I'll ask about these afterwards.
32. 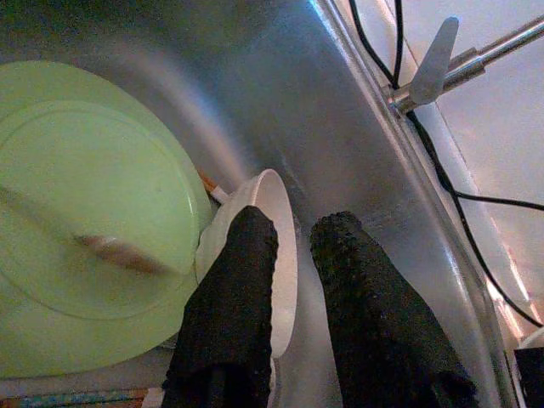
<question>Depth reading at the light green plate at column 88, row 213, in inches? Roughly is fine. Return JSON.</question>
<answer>{"result_in": 9}</answer>
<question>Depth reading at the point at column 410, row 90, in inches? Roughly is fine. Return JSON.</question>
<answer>{"result_in": 12}</answer>
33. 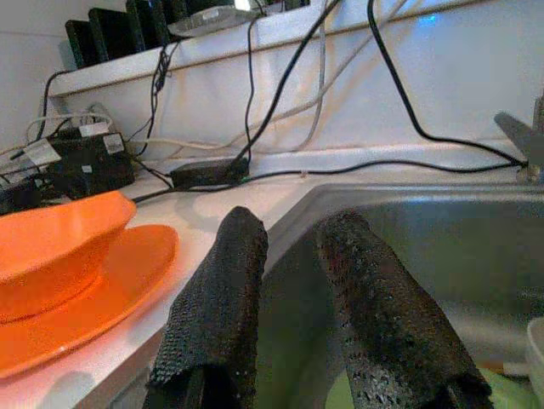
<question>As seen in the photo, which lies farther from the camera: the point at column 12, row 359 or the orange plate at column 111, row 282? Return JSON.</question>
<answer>{"result": "orange plate at column 111, row 282"}</answer>
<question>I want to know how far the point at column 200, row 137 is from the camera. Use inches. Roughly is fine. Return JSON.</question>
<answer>{"result_in": 24}</answer>
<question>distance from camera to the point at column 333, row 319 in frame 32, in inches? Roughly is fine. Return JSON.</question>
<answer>{"result_in": 3}</answer>
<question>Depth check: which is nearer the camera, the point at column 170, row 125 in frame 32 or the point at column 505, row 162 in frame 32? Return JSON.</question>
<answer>{"result": "point at column 170, row 125 in frame 32"}</answer>
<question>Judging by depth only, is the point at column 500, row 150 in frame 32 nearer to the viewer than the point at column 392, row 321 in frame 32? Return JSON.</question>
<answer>{"result": false}</answer>
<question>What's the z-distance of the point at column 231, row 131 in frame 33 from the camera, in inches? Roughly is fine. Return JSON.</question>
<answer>{"result_in": 23}</answer>
